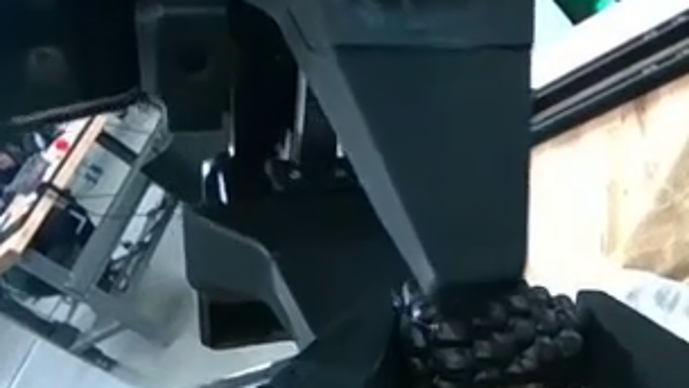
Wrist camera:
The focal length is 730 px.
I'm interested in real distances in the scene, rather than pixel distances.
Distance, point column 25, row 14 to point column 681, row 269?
approx. 536 millimetres

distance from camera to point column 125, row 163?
approx. 4364 millimetres

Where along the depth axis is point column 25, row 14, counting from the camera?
approx. 139 millimetres

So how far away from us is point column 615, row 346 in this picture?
approx. 83 millimetres

